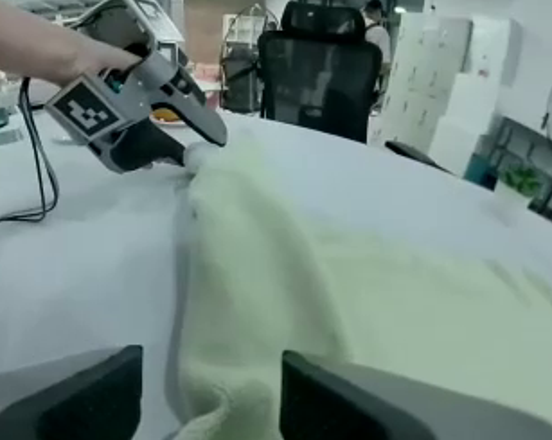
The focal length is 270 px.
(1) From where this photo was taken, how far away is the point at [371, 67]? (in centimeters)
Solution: 106.7 cm.
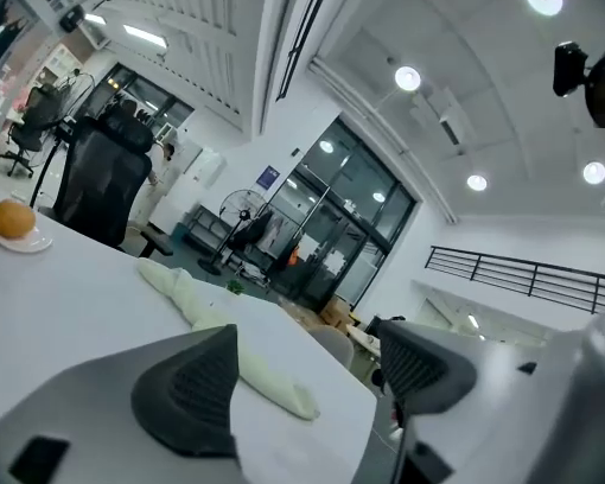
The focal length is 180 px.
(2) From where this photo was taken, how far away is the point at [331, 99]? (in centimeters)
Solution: 364.5 cm.
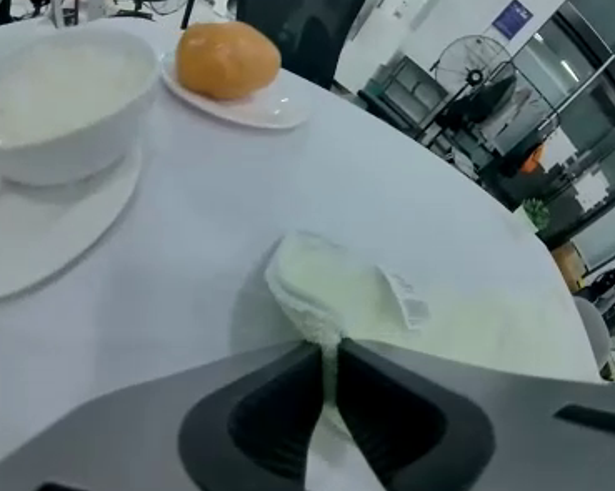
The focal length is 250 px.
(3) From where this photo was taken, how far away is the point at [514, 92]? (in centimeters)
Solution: 204.4 cm.
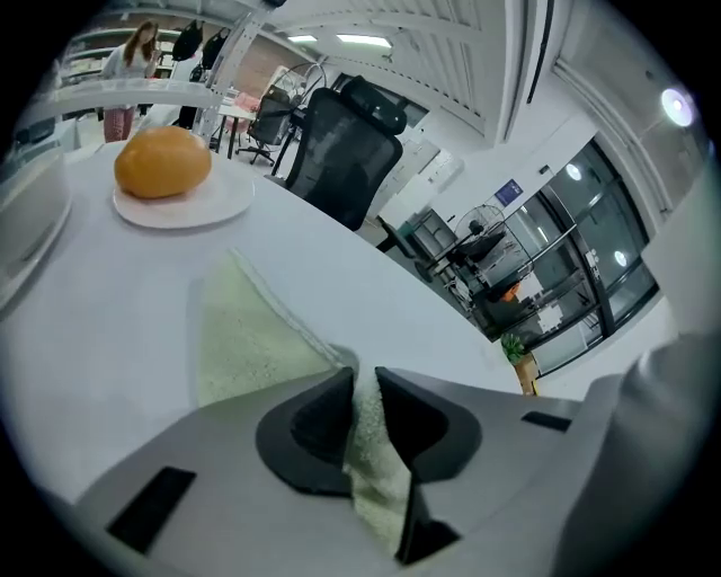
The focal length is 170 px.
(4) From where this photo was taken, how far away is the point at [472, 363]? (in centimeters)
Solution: 26.4 cm.
